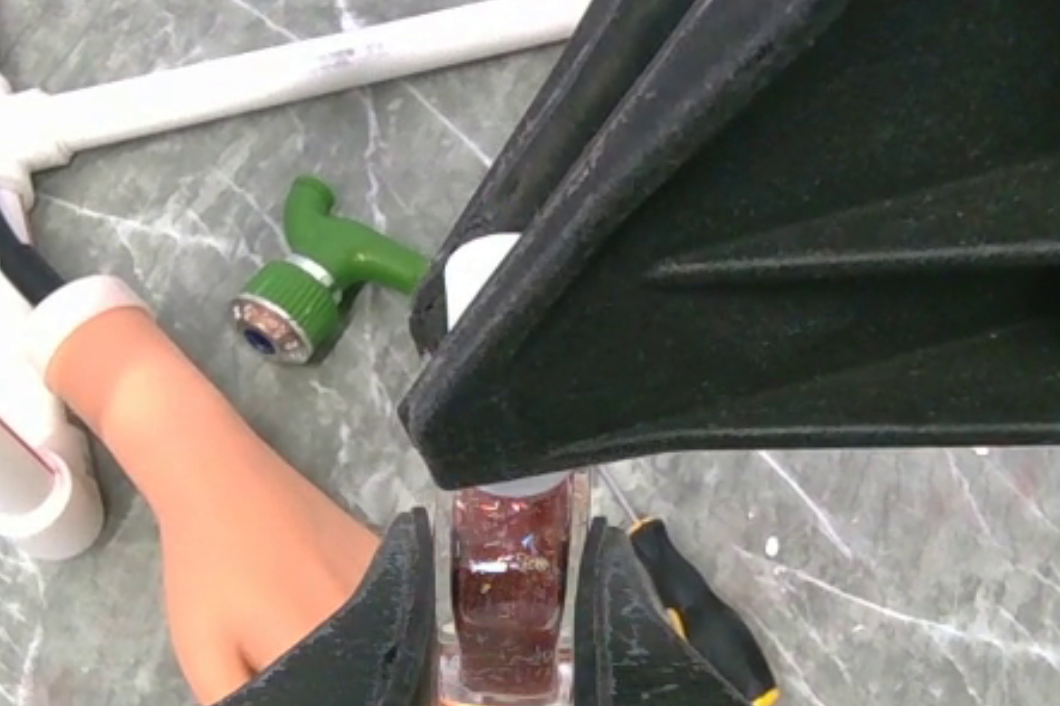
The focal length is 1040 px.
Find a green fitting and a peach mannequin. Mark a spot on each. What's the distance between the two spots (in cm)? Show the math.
Green fitting: pixel (345, 259), depth ≈ 43.9 cm
Peach mannequin: pixel (266, 554), depth ≈ 36.2 cm
Gap in the image plane ≈ 11.6 cm
Depth gap = 43.9 - 36.2 = 7.7 cm
Distance = √(gap in the image plane² + depth gap²) = √(11.6² + 7.7²) = 13.9 cm
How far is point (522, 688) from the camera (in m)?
0.142
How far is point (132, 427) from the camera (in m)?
0.372
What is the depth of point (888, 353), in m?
0.117
